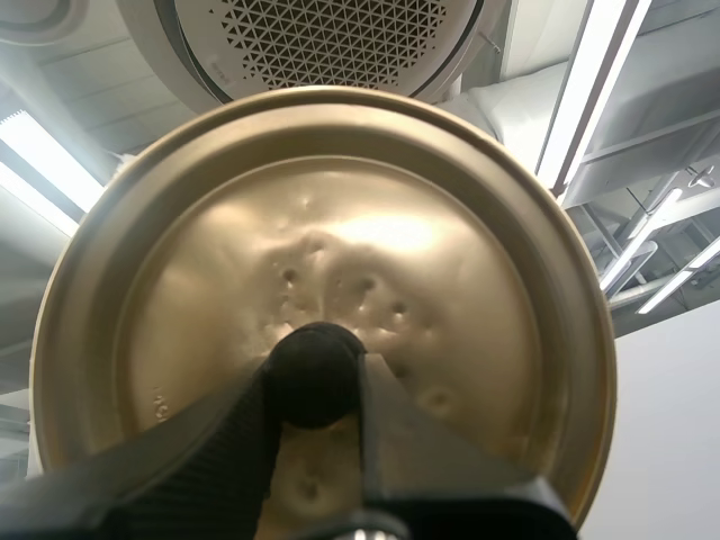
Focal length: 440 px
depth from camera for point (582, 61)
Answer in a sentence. Measured from the camera, point (582, 61) is 1.485 metres away.
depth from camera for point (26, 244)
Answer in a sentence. Measured from the camera, point (26, 244) is 1.751 metres away.
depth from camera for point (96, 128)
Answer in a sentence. Measured from the camera, point (96, 128) is 1.934 metres away.
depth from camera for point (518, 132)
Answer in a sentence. Measured from the camera, point (518, 132) is 1.924 metres away.
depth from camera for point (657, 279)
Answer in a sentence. Measured from the camera, point (657, 279) is 4.750 metres away.
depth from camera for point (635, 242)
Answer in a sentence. Measured from the camera, point (635, 242) is 3.617 metres away.
